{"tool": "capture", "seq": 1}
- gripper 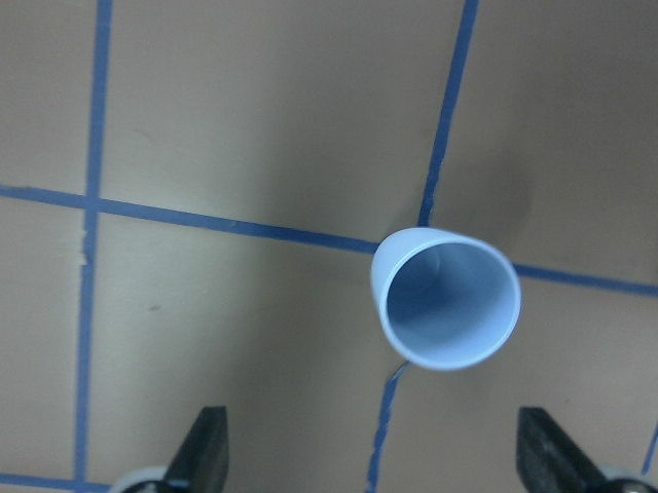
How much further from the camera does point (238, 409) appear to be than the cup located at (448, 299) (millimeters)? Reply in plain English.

That's about 64 millimetres.

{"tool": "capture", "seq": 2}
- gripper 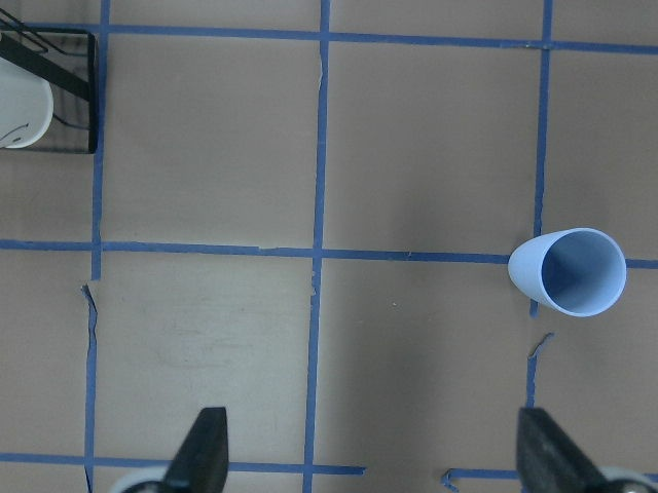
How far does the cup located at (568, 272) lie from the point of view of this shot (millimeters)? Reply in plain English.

Around 503 millimetres.

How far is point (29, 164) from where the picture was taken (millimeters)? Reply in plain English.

Looks like 518 millimetres.

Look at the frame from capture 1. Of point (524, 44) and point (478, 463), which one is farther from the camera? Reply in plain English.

The farther one is point (478, 463).

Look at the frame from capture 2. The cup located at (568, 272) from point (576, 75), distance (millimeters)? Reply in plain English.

218 millimetres or so.

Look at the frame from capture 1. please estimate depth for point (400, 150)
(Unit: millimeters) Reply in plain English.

Roughly 389 millimetres.

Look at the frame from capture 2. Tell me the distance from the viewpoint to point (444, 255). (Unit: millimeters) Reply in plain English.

Roughly 524 millimetres from the viewpoint.

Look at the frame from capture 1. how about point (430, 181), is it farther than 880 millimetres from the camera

No.

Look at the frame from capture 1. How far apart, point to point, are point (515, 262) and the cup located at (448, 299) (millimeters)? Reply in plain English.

Around 86 millimetres, point to point.

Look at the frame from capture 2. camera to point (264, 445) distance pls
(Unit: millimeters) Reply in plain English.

Close to 525 millimetres.

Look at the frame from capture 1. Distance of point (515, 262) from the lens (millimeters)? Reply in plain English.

418 millimetres or so.

